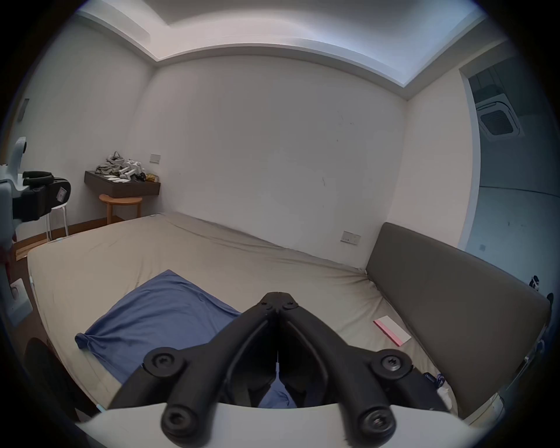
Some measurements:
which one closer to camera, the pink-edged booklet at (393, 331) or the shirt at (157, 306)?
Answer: shirt
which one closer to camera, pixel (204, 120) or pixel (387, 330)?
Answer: pixel (387, 330)
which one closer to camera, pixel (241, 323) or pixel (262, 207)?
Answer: pixel (241, 323)
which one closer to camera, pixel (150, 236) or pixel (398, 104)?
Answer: pixel (150, 236)
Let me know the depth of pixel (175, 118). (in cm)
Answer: 130.3
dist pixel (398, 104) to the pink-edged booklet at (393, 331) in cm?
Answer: 193.8
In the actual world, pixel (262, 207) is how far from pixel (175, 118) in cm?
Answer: 138.6
